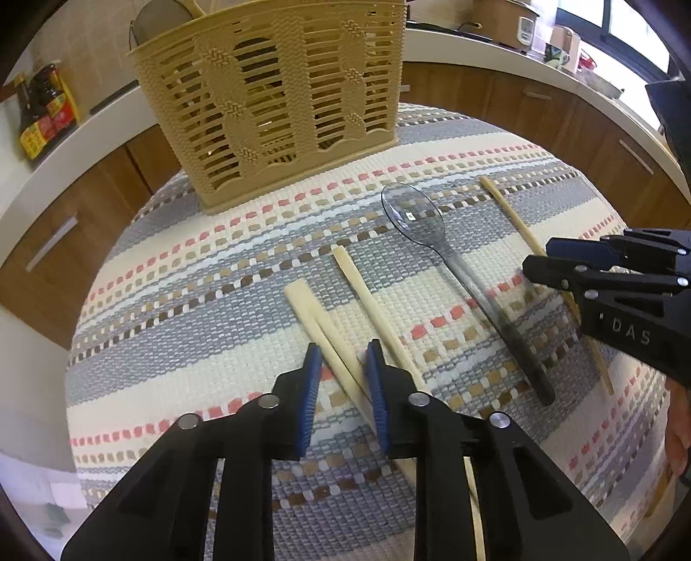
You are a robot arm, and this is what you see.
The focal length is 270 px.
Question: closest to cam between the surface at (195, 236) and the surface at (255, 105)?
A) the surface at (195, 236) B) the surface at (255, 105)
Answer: B

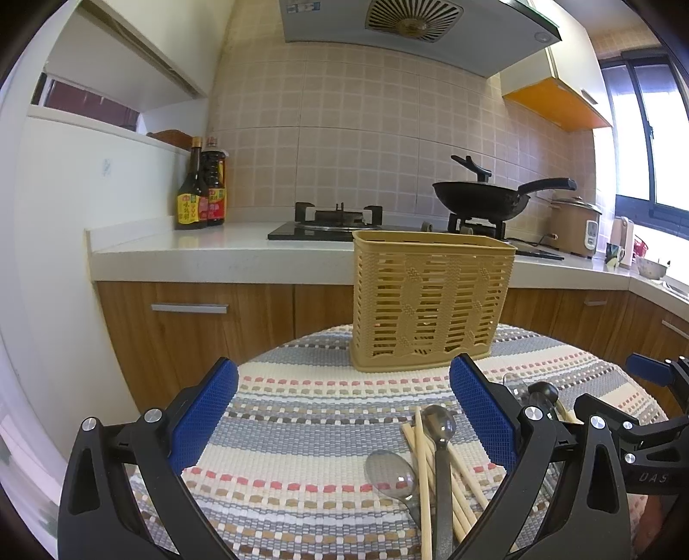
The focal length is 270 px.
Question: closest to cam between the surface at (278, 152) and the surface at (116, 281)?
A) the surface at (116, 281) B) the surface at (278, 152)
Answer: A

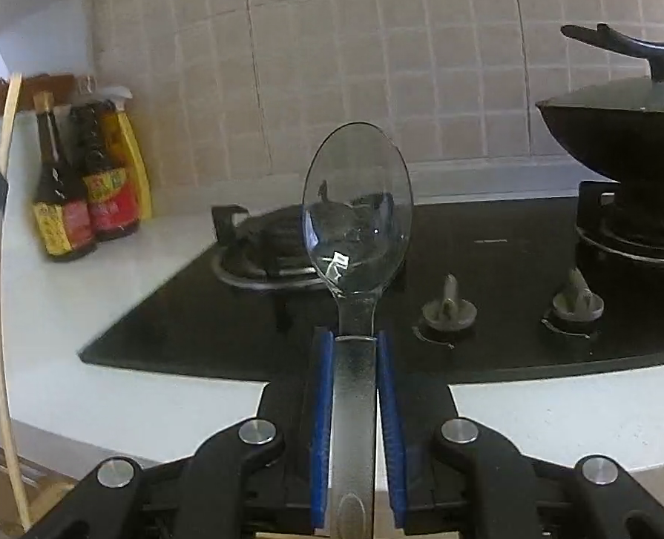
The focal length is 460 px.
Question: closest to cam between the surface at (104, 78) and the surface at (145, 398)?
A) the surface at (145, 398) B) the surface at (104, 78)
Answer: A

